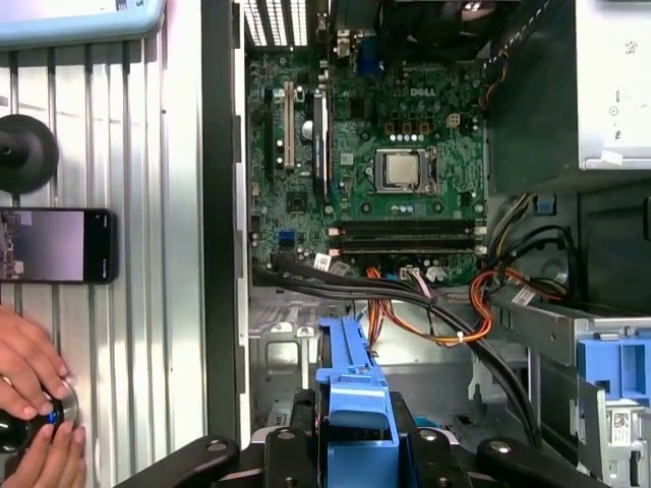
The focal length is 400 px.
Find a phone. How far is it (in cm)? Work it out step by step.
Location: (48, 244)
Opposite edges: (58, 208), (58, 283)
Span in the image = 283 - 208 = 75 px
Real span: about 7.7 cm
Depth = focal length * real span / span in the image = 400 * 7.7 / 75 = 41.1 cm
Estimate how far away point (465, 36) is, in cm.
32.9
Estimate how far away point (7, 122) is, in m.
0.416
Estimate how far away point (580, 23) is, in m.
0.281
